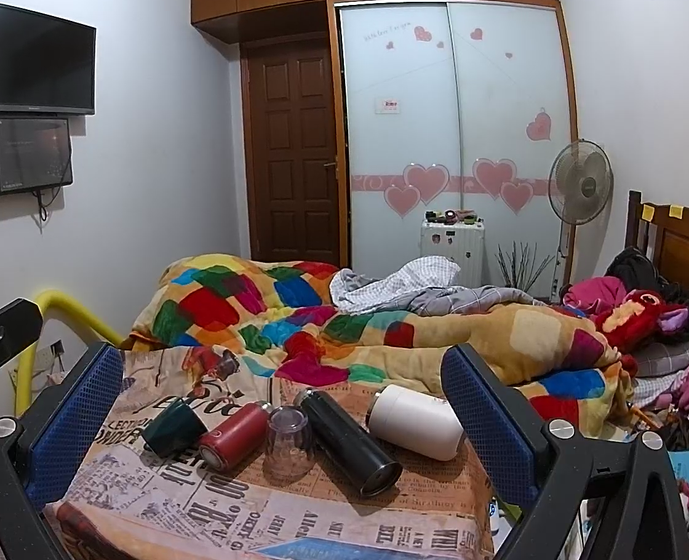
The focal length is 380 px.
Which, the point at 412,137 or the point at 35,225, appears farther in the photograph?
the point at 412,137

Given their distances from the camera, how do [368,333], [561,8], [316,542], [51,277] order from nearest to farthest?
[316,542] → [368,333] → [51,277] → [561,8]

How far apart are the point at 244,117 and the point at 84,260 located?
194.5 cm

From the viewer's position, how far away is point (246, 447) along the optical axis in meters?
0.48

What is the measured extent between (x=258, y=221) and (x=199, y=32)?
1.62 meters

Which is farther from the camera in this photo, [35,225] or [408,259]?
[408,259]

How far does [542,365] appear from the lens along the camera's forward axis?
774mm

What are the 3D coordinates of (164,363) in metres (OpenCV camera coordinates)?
(-0.451, 0.224, 0.882)

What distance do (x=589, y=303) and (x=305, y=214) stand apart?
2282mm

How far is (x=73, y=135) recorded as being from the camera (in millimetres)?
1274

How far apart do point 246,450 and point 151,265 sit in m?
1.79

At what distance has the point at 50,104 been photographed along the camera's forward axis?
1042 mm

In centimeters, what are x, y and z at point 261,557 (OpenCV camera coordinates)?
(-7.6, 32.2, 34.5)

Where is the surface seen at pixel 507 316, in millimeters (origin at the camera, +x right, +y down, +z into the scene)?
(389, 91, 842)

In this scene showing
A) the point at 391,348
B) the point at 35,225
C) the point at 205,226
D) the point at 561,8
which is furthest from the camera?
the point at 205,226

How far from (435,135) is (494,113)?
0.41 m

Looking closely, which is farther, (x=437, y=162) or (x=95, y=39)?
(x=437, y=162)

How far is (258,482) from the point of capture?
459mm

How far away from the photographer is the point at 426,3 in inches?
73.75

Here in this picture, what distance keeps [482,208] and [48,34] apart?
2443 mm

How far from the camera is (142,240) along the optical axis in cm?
188.0

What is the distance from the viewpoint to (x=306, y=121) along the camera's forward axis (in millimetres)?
2797

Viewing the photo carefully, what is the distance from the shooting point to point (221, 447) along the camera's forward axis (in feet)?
1.49
